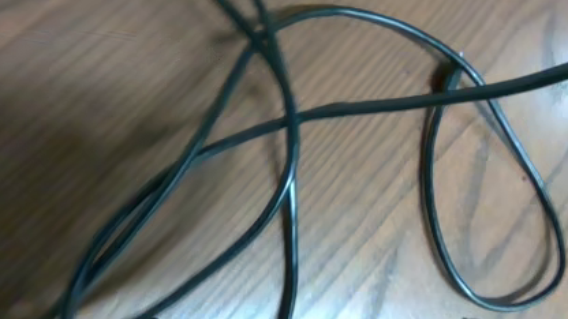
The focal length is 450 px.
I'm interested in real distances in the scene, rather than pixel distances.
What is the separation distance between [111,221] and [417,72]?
17.0 centimetres

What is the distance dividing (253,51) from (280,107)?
28mm

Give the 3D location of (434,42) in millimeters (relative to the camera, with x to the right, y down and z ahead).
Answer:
(83, -64, 244)

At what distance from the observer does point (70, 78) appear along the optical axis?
18.2 cm

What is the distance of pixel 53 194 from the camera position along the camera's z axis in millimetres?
172

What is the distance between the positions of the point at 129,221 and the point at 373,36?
152mm

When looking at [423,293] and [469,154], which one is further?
[469,154]

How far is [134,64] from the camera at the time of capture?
0.191 metres

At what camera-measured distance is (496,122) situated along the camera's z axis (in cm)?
25.5

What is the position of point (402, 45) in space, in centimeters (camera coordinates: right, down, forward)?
(6.4, -6.2, 24.1)

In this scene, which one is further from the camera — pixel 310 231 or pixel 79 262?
pixel 310 231

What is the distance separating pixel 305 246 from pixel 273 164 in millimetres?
40

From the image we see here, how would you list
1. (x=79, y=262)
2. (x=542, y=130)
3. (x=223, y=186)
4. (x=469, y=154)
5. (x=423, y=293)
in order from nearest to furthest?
(x=79, y=262)
(x=223, y=186)
(x=423, y=293)
(x=469, y=154)
(x=542, y=130)

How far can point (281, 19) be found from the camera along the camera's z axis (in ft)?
0.716

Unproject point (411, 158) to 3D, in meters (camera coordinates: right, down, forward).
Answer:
(0.067, 0.000, 0.230)

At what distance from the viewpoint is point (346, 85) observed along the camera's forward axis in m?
0.224

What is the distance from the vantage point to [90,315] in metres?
0.168

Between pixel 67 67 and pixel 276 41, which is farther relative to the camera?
pixel 276 41

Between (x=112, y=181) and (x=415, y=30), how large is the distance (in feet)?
0.562

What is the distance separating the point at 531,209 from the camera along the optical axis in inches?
9.94

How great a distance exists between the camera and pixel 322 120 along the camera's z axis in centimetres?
21.6

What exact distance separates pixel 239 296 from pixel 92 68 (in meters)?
0.111

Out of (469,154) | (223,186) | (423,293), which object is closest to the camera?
(223,186)
